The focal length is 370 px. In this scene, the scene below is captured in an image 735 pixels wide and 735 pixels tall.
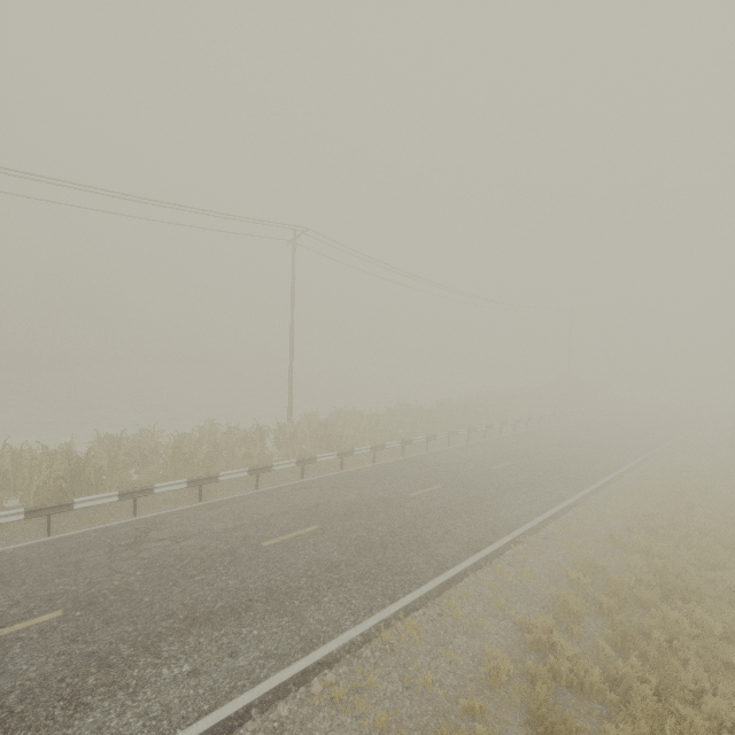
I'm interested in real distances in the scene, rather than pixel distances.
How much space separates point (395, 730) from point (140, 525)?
8.55 metres

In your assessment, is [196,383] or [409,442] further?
[196,383]

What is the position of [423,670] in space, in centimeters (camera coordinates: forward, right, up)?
(661, 100, -545)

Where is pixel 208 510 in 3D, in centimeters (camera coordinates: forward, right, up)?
(1163, -503, -453)

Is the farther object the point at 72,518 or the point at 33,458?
the point at 33,458

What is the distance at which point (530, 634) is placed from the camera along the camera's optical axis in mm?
7266

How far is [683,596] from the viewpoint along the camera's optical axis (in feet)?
29.6

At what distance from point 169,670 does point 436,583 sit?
566cm

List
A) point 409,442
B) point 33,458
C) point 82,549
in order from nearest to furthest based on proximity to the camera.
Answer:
point 82,549
point 33,458
point 409,442

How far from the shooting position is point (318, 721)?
5.59m

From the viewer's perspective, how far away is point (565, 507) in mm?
13922

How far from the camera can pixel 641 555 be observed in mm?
11055

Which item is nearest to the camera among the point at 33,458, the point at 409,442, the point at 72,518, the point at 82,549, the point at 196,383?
the point at 82,549

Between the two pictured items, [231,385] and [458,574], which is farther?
[231,385]

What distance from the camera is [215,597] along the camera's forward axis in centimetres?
770

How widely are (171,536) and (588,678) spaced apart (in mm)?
9843

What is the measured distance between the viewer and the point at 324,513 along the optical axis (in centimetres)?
1175

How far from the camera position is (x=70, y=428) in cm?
2280

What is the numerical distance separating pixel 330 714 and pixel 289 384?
17.0m

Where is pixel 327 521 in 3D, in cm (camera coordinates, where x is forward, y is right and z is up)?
(1122, -121, -472)

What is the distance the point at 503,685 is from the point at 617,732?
65.3 inches
